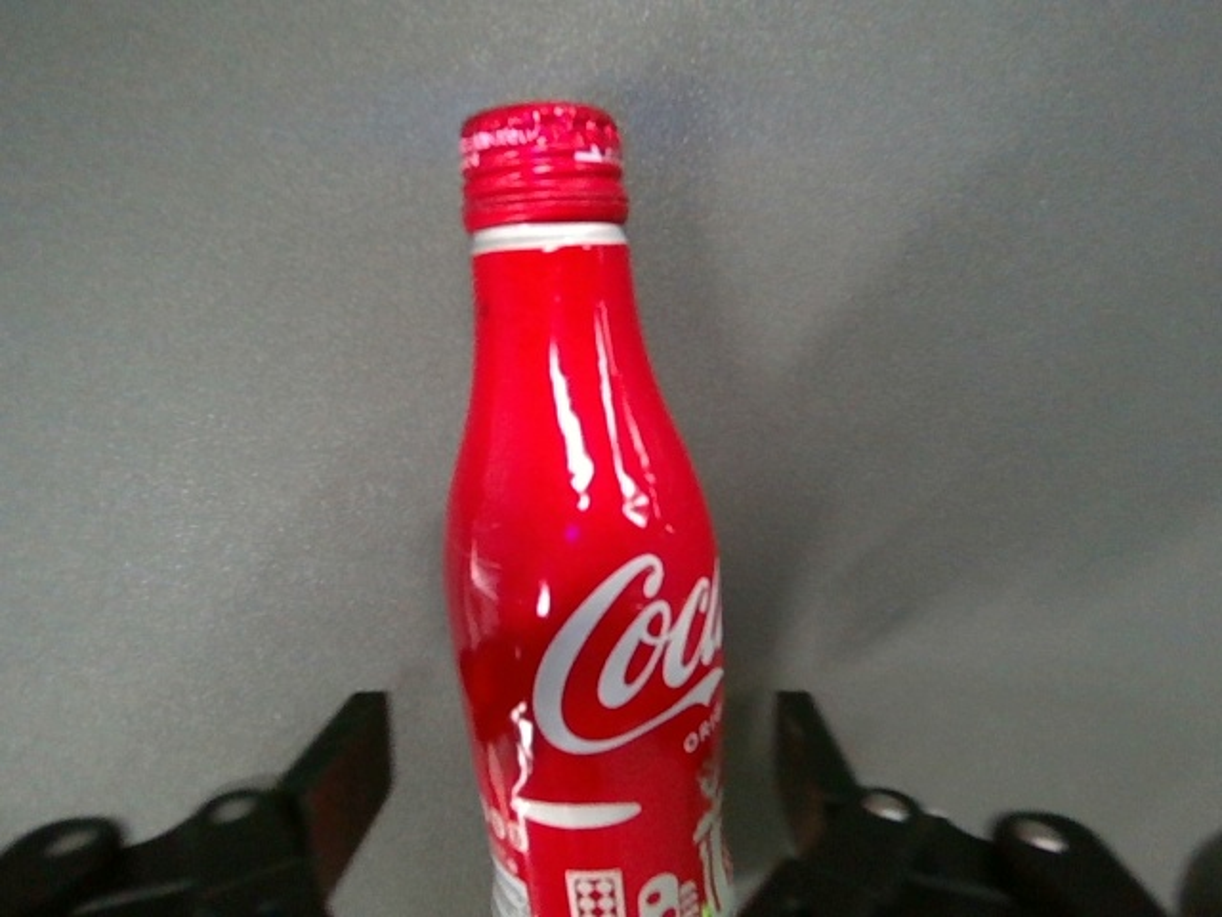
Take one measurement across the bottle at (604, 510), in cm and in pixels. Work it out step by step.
Real size ~ 4.2 cm
Edges: (447, 522), (702, 503)
Size in pixels = sqrt((702 - 447)**2 + (522 - 503)**2) = 256 px
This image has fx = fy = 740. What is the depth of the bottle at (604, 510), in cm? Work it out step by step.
Distance = focal length * real size / size in pixels = 740 * 4.2 / 256 = 12.1 cm
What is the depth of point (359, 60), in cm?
14.2
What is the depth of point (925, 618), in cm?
17.2
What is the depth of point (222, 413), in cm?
15.8
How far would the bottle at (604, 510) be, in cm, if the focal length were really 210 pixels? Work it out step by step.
Distance = focal length * real size / size in pixels = 210 * 4.2 / 256 = 3.4 cm
